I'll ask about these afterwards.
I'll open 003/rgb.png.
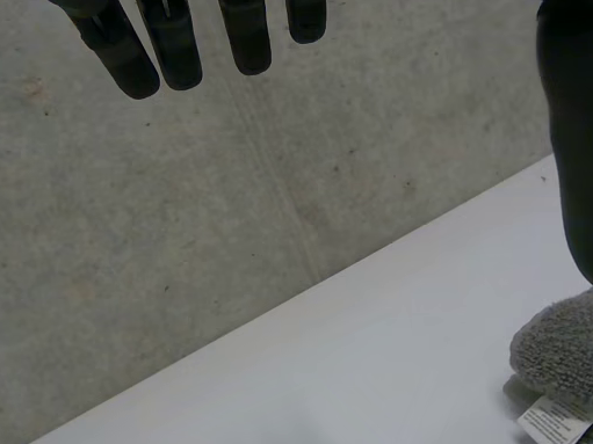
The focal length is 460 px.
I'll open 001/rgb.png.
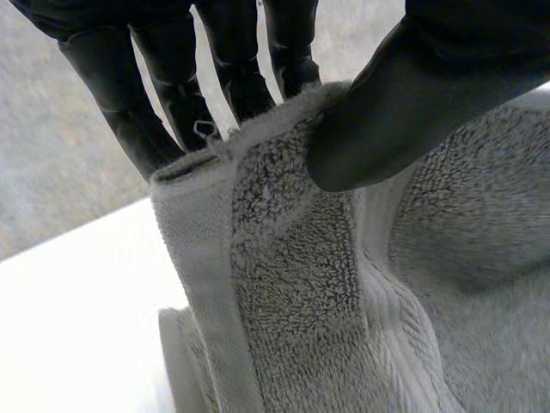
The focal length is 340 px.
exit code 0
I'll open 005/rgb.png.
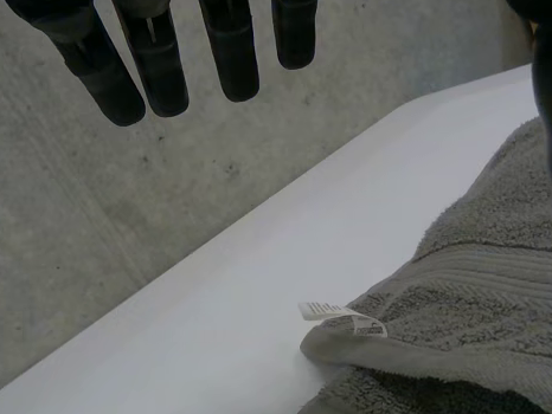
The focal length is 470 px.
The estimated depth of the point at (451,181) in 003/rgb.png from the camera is 793 mm.
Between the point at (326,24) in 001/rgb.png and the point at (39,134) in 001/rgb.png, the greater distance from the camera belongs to the point at (326,24) in 001/rgb.png.
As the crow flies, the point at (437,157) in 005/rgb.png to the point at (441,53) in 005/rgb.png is 602 mm.
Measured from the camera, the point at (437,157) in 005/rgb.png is 559 mm away.
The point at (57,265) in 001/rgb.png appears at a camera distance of 463 mm.
